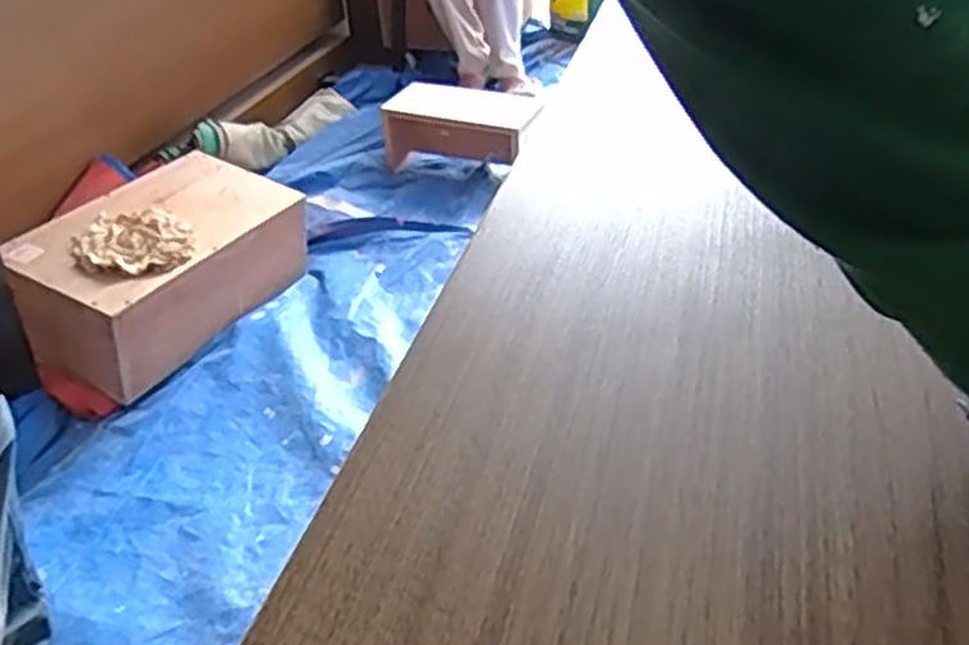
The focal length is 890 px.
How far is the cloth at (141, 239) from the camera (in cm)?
154.0
